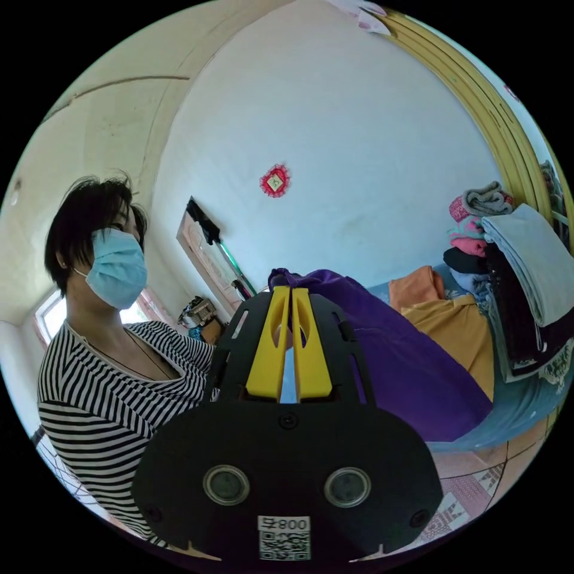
* **farther from camera (pixel (417, 266) vs pixel (198, 324)):** pixel (198, 324)
* **farther-by pixel (152, 303) vs pixel (287, 166):** 1.89 m
* **range pixel (152, 303) to pixel (258, 277):** 2.88 m
* **pixel (324, 218) distance from lens:** 1.22 m
* **depth separation pixel (346, 231) to pixel (258, 277):** 0.82 m
